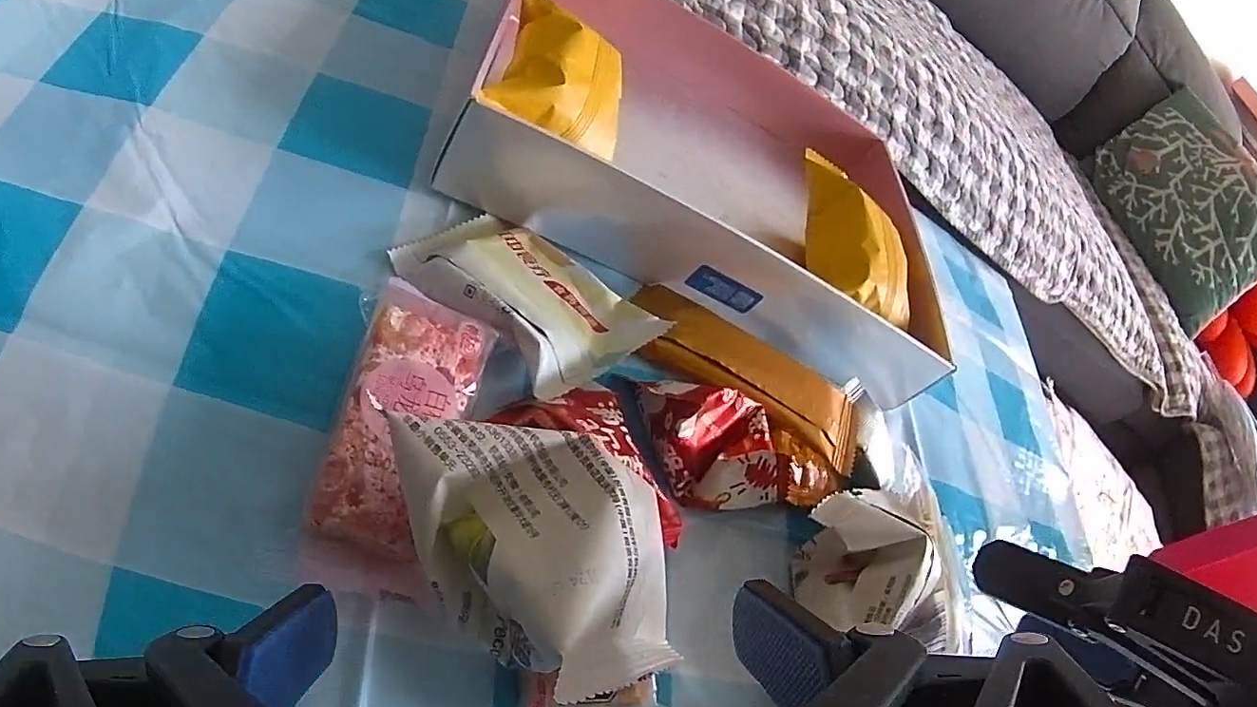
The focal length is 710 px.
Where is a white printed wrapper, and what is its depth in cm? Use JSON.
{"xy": [546, 526], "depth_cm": 14.3}
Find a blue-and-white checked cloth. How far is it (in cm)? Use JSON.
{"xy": [62, 146], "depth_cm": 20.2}
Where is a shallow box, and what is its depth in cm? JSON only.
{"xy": [613, 213], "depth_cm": 26.1}
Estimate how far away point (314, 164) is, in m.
0.250
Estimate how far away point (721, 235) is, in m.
0.259
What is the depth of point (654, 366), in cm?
26.8
